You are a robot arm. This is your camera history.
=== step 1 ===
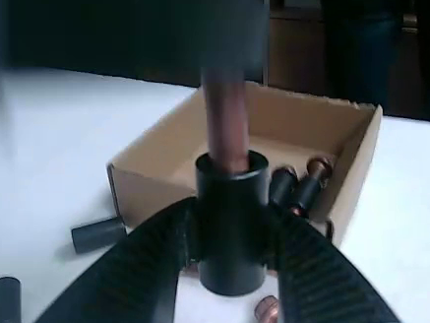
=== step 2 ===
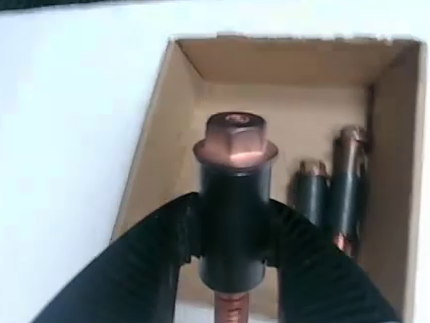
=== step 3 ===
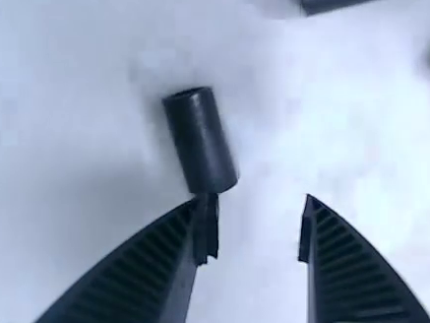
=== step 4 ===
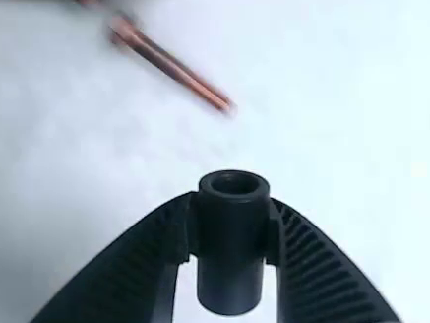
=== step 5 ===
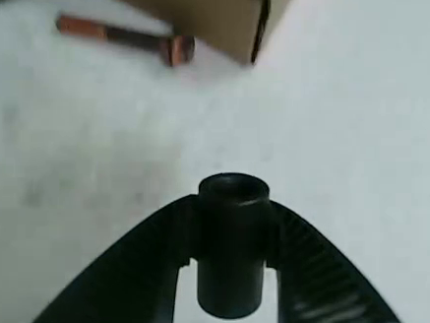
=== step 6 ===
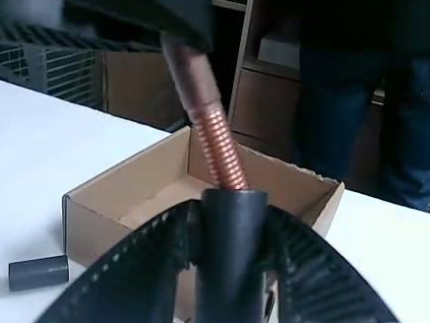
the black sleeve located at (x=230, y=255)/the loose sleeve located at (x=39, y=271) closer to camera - The black sleeve.
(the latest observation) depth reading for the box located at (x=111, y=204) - 34.1 cm.
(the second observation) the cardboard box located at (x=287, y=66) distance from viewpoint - 27.8 cm.
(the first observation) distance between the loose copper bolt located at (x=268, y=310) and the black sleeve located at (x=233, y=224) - 13.6 cm.
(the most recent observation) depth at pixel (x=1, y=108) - 52.9 cm.
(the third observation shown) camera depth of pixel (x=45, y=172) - 17.0 cm.
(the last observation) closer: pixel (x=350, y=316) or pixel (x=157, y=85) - Pixel (x=350, y=316).
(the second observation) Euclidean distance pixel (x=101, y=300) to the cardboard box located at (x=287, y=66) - 21.7 cm.
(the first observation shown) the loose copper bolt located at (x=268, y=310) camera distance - 24.2 cm.
